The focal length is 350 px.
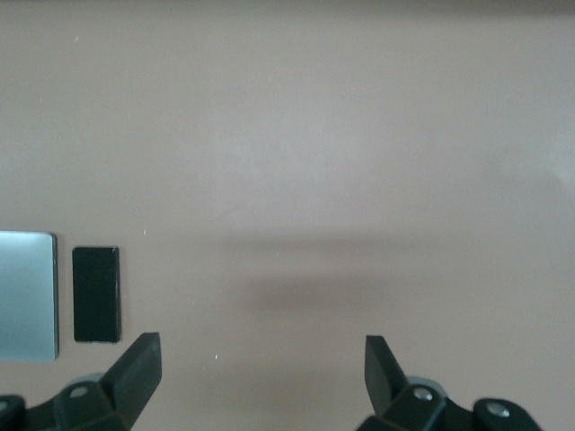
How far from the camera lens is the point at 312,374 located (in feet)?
1.865

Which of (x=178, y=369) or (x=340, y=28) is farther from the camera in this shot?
(x=178, y=369)

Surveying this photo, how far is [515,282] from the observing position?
21.83 inches

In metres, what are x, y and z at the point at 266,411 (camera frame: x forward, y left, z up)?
(0.574, 0.039, -0.324)

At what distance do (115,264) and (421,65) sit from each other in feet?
1.879

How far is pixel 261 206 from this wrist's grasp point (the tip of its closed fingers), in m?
0.395

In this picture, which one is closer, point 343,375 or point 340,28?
point 340,28

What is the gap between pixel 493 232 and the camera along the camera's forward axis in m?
0.549

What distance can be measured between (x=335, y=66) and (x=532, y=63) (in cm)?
30.3

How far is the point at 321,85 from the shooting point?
536mm

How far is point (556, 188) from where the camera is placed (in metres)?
0.543

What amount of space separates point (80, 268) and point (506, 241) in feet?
2.241

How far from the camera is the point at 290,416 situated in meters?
0.574

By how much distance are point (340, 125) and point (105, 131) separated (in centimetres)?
36.9

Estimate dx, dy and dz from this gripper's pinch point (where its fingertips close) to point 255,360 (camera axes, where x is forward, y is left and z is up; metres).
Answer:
(0.404, 0.045, -0.176)

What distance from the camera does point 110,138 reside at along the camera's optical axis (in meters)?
0.545

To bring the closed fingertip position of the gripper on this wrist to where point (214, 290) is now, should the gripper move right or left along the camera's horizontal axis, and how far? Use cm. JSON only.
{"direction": "left", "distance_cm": 11.1}

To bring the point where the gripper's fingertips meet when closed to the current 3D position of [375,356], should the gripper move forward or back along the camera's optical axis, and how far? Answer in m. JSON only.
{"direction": "back", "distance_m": 0.034}

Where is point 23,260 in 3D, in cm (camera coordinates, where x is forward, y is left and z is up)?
(55.4, 42.8, -7.1)

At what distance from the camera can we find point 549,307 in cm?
55.7

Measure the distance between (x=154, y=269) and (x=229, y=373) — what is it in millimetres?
210

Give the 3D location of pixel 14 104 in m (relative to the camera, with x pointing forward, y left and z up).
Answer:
(0.544, 0.434, 0.177)

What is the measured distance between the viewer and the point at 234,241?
555 millimetres

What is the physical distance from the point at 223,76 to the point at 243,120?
0.243ft
